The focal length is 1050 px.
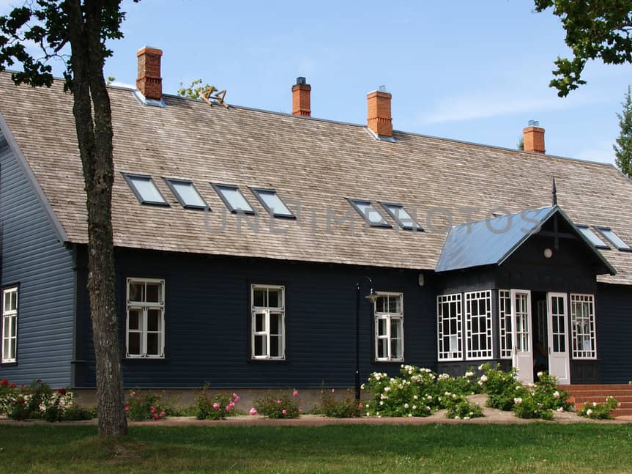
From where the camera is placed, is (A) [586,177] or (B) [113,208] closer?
(B) [113,208]

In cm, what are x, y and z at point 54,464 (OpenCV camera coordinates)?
(-292, 255, 1197)

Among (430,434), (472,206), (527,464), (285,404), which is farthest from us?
(472,206)

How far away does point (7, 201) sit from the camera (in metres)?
24.7

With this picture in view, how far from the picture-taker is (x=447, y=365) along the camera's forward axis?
85.5 ft

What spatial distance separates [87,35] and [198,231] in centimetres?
1009

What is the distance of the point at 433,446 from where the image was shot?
14383 mm

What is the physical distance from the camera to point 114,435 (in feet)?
43.0

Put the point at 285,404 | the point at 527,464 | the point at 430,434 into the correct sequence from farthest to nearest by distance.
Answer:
the point at 285,404
the point at 430,434
the point at 527,464

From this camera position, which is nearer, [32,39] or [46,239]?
[32,39]

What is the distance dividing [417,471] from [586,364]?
15480 mm

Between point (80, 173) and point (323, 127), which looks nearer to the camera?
point (80, 173)

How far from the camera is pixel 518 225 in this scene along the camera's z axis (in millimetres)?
25325

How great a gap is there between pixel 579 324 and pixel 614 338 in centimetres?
289

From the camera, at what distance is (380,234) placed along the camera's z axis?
86.7 feet

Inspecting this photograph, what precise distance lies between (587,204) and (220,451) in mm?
21600

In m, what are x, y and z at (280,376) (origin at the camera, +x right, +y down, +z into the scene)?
(-0.79, 3.15, 23.89)

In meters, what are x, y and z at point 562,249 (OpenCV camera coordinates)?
(6.17, 0.31, 25.96)

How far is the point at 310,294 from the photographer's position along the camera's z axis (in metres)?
24.6

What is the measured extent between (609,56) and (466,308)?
10.9m

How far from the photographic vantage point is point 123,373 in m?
22.0

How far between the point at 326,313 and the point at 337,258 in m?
1.31

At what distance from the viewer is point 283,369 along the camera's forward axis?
78.6 ft
